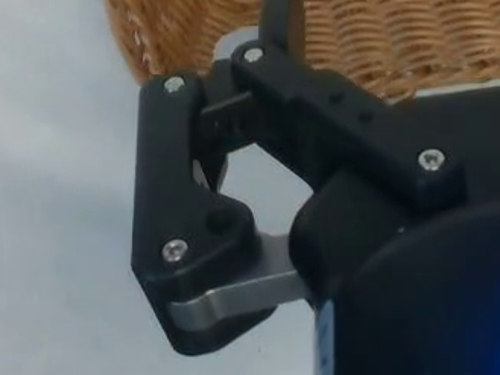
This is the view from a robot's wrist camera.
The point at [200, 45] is 3.8 cm above the tabletop.
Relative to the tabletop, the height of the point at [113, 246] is 0.0 cm.
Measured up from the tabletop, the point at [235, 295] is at 29.5 cm.
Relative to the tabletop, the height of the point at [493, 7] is 2.4 cm.
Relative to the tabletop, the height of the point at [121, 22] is 6.6 cm.
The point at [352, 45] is 3.7 cm above the tabletop.
